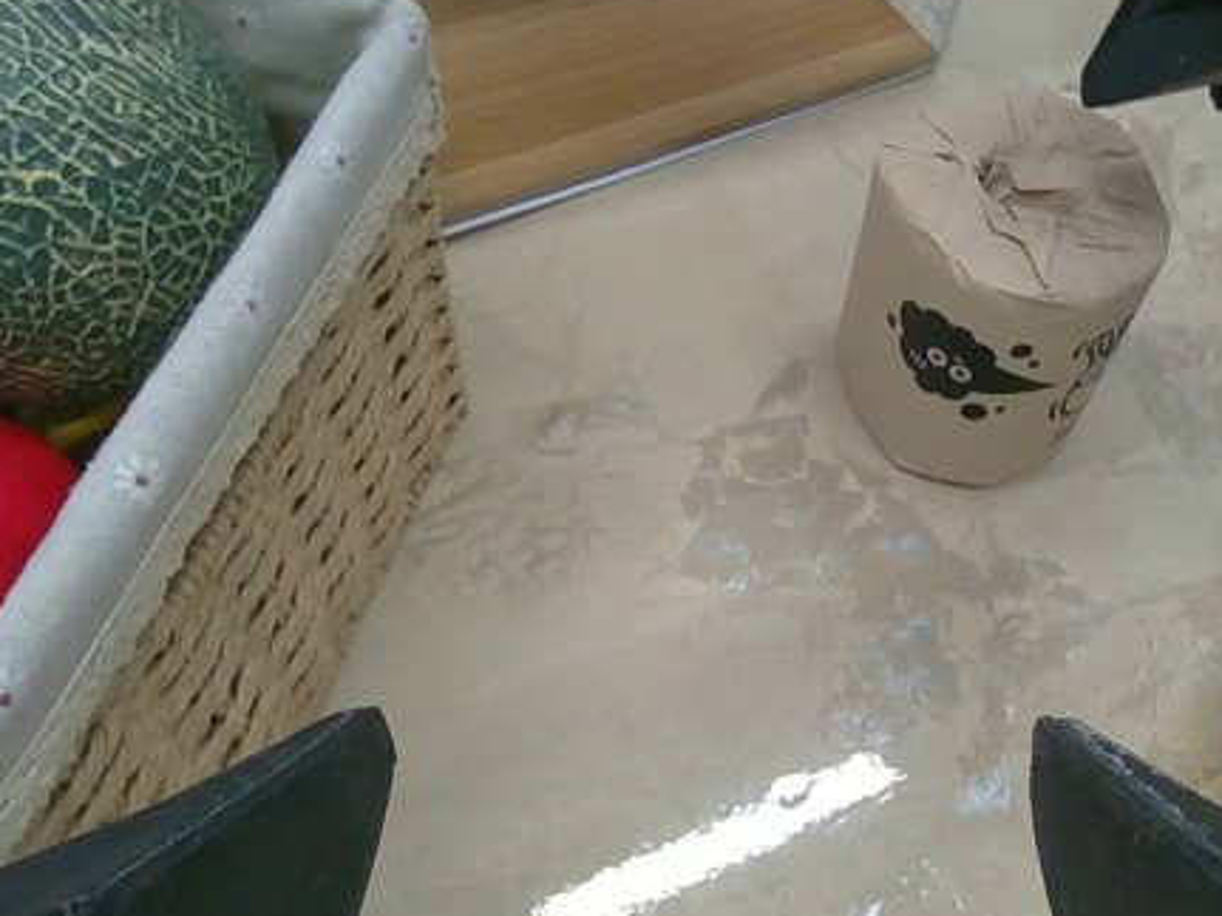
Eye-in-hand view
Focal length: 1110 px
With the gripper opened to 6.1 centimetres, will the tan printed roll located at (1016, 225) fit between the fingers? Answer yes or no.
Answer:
No.
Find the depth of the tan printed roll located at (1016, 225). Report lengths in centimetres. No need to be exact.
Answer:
37 centimetres.
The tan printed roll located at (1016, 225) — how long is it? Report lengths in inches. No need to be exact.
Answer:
6 inches.
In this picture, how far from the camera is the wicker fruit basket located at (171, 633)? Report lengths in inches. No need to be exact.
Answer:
10 inches.
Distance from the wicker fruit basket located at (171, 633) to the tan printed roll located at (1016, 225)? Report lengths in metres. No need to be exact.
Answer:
0.28 metres.
